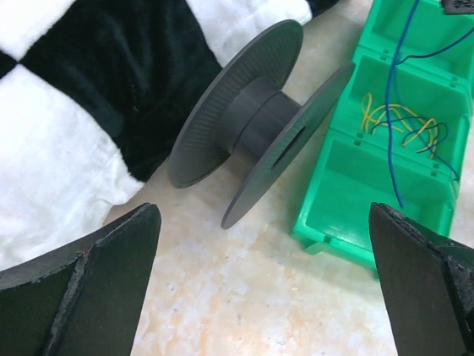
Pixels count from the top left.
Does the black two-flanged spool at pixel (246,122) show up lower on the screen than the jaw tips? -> No.
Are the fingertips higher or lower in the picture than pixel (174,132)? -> In the picture, the fingertips appear lower than pixel (174,132).
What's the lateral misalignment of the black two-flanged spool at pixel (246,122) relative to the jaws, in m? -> From here, 0.016 meters to the left.
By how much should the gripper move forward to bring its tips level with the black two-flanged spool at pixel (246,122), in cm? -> 16.1 centimeters or so.
